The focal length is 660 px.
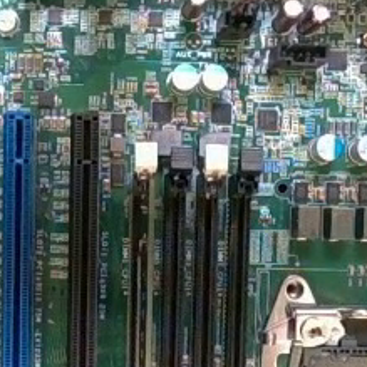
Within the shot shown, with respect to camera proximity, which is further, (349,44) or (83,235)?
(349,44)

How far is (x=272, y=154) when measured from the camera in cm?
21.7

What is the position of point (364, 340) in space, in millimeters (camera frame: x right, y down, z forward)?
(58, 51, 215)

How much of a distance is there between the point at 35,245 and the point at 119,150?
4.0cm

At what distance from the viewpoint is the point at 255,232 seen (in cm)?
21.5

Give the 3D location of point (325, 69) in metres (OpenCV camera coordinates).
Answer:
(0.044, -0.035, 0.222)

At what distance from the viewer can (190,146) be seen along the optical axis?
0.644 feet

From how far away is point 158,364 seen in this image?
0.670 feet

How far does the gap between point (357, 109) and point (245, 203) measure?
4.8cm

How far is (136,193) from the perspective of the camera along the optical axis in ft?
0.68

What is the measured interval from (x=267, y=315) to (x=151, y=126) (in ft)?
0.23

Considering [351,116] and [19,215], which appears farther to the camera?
[351,116]

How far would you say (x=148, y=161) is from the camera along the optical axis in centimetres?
19.7

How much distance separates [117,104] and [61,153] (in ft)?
0.08

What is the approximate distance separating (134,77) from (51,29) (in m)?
0.03

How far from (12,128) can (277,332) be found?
104 mm

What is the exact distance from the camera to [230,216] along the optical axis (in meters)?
0.21

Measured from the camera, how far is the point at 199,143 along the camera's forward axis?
8.31 inches

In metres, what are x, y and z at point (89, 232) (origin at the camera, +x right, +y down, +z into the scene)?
(-0.029, 0.015, 0.200)

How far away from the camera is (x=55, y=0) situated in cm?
21.2

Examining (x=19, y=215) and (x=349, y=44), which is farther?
(x=349, y=44)
